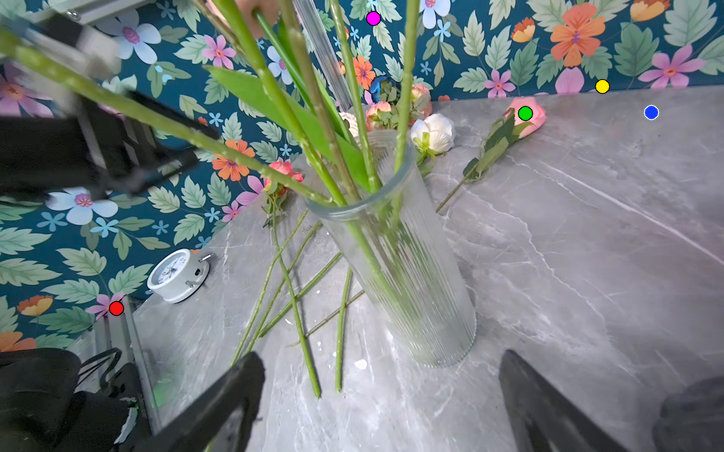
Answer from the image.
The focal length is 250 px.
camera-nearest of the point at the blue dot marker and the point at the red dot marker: The point at the blue dot marker
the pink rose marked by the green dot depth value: 37.2 cm
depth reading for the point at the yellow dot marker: 40.8 cm
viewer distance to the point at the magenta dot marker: 58.1 cm
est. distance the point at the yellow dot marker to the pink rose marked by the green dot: 16.1 cm
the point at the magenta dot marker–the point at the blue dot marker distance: 53.7 cm
